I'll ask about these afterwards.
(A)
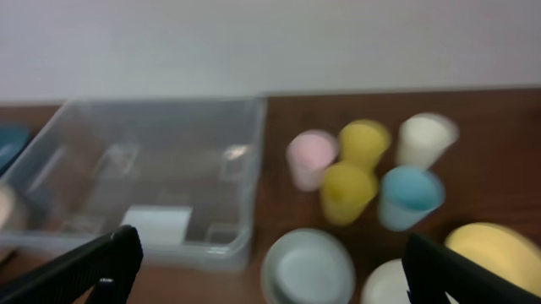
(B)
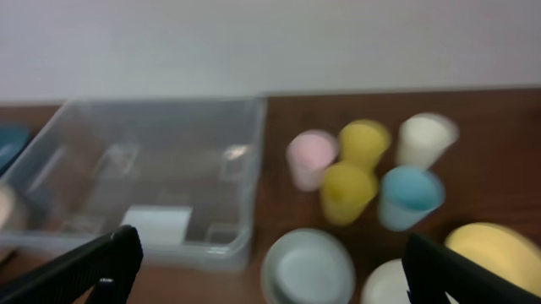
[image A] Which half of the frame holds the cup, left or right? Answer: right
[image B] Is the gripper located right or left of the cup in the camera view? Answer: left
